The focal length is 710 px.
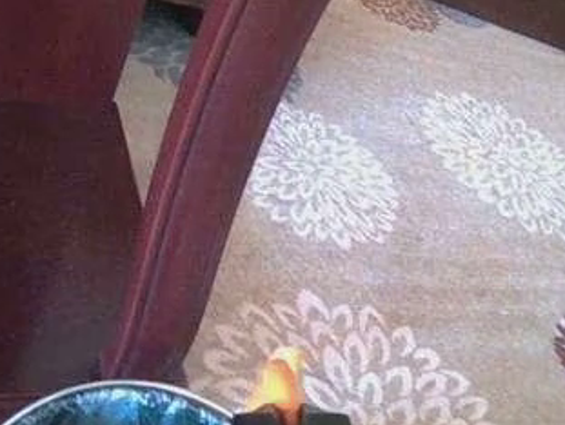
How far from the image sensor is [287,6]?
1.539 ft

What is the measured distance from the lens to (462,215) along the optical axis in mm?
1266

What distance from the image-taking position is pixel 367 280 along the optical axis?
1.03 metres

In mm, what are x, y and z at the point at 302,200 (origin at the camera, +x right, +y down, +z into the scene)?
(30, -17, 1097)

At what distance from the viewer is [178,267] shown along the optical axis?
0.59 meters

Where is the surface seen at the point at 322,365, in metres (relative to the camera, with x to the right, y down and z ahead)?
(0.049, 0.191, 0.874)

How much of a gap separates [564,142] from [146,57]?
1.02 m

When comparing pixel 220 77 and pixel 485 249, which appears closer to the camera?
pixel 220 77

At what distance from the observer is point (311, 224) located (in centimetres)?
106.4

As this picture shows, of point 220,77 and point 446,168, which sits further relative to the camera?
point 446,168

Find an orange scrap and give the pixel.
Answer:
(278, 382)

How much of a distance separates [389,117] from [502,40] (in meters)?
0.75

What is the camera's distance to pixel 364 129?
4.382 ft

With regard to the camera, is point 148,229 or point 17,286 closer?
point 148,229

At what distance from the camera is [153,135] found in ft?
3.39

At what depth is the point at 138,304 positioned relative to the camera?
602 millimetres

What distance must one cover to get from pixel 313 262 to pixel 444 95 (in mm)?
738

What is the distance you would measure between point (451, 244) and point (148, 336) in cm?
69.1
